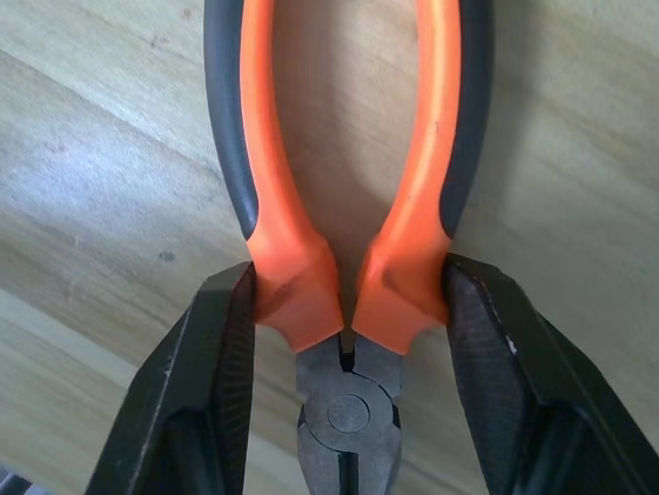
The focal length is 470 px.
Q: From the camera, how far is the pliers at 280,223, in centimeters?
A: The depth is 8.8 cm.
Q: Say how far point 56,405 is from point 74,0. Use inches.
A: 4.3 in or so.
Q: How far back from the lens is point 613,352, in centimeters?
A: The depth is 11.3 cm.
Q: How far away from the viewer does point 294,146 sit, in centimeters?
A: It's roughly 10.3 cm from the lens.
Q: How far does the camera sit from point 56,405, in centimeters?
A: Depth: 13.0 cm.
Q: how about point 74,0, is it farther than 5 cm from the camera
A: Yes
